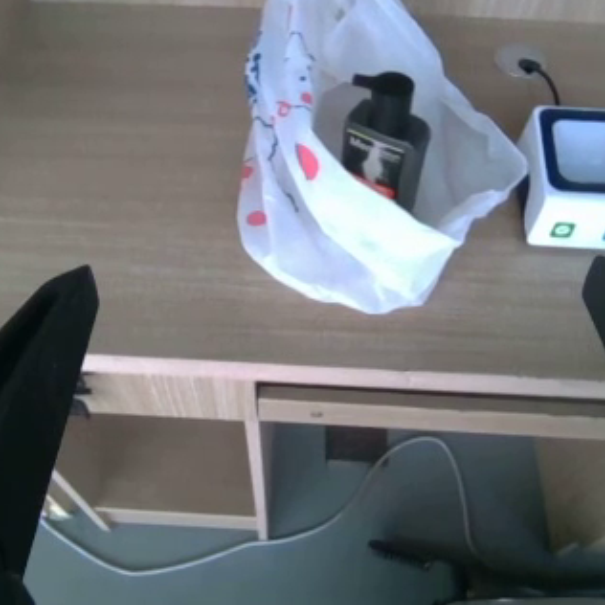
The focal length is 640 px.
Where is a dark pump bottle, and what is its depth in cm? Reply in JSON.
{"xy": [383, 129], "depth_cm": 46.0}
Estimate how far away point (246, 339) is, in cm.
47.4
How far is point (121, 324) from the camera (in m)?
0.48
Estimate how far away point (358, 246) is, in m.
0.45
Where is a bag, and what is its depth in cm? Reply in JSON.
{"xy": [341, 244], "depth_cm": 45.7}
